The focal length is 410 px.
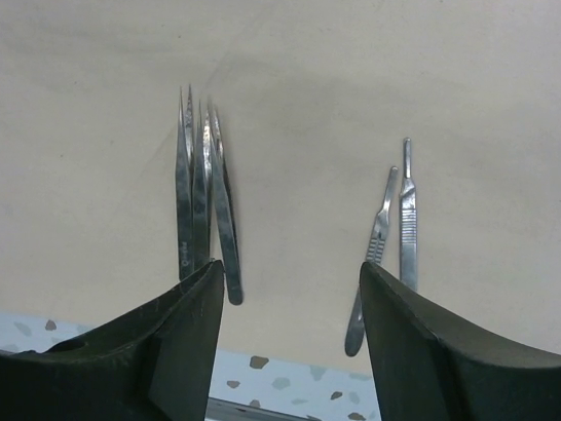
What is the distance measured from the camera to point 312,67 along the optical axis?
0.739 ft

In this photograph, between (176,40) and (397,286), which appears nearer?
(397,286)

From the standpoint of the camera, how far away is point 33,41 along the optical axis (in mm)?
244

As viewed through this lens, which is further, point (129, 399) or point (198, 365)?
point (198, 365)

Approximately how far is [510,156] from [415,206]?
0.06 metres

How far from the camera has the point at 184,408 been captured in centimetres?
9.6

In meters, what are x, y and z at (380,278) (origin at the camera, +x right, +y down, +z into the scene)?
(0.030, 0.020, 0.120)

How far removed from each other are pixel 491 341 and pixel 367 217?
0.578ft

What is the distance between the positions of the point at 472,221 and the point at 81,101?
0.814 feet

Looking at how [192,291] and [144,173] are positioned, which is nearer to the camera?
[192,291]

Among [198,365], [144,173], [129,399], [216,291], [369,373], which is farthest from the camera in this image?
[369,373]

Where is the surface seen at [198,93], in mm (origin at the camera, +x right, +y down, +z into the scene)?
(-47, -68, 239)

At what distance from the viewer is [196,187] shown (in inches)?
10.03

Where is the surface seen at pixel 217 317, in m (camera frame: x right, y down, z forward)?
(-0.021, 0.037, 0.138)

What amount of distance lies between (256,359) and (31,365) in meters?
0.27

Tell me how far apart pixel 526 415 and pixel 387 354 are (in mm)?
58

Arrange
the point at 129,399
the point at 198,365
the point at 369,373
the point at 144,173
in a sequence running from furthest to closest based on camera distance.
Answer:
1. the point at 369,373
2. the point at 144,173
3. the point at 198,365
4. the point at 129,399

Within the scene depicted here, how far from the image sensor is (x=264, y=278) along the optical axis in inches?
10.70

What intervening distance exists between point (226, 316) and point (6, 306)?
0.17 meters

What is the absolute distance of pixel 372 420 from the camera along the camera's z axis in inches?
11.79

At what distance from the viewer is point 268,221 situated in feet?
0.85

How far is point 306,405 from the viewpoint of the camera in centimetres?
30.4

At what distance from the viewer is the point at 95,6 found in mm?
232
